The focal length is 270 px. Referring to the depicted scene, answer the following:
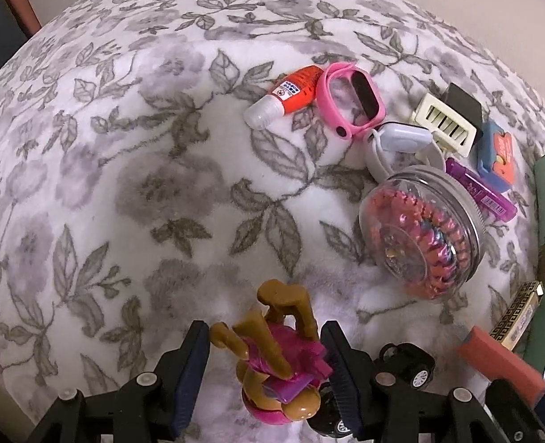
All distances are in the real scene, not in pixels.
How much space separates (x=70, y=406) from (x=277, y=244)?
13.3 centimetres

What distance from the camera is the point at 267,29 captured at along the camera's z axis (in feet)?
0.782

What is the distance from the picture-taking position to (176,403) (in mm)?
62

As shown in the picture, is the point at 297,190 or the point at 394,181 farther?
the point at 297,190

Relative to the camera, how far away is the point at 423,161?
18.7 centimetres

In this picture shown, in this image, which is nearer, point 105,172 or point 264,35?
point 105,172

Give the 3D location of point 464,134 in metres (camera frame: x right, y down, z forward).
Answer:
(0.150, -0.074, 0.169)

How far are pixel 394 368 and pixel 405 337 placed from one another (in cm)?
3.1

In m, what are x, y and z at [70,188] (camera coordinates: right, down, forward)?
(-0.156, -0.032, 0.171)

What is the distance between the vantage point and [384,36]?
0.244 metres

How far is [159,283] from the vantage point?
0.493 feet

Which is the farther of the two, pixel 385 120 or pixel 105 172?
pixel 385 120

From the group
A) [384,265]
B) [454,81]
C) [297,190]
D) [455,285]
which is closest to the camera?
[455,285]

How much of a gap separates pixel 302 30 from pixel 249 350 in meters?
0.296

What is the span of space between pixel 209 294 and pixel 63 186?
0.495 feet

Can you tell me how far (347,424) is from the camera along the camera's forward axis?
6.4cm

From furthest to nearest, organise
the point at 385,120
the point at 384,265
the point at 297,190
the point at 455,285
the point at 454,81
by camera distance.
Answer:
1. the point at 454,81
2. the point at 385,120
3. the point at 297,190
4. the point at 384,265
5. the point at 455,285

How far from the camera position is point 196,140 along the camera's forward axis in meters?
0.184

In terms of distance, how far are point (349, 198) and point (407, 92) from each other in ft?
0.438

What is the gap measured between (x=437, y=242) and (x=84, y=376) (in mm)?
218

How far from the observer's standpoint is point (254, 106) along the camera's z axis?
0.590ft

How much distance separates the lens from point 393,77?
20.8 centimetres

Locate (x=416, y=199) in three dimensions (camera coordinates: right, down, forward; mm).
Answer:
(65, -12, 111)
